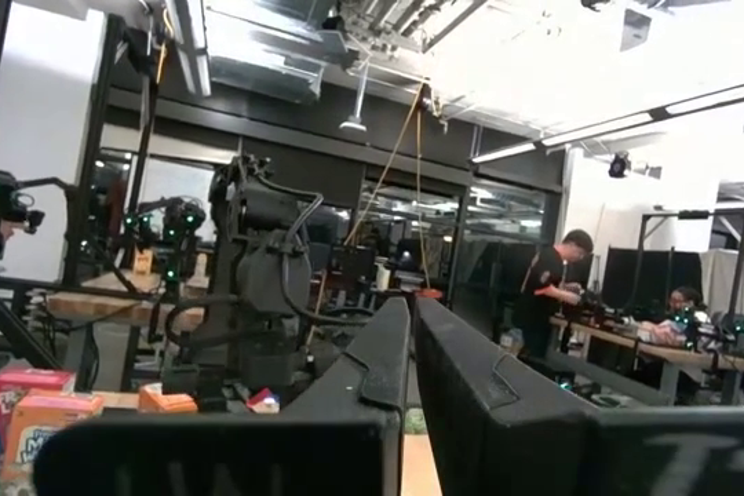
Horizontal alignment with the orange box located at (153,401) requires moving which way, left or right? Tell me briefly.

The orange box located at (153,401)? left.

Quick check: fingertips to the orange box located at (153,401), along the approach axis, how far? Answer in a sentence.

It's 26.8 centimeters.

In its own camera frame, must the tool tip rise or drop to point straight at the orange box located at (153,401)? Answer in a sentence.

Shift down.

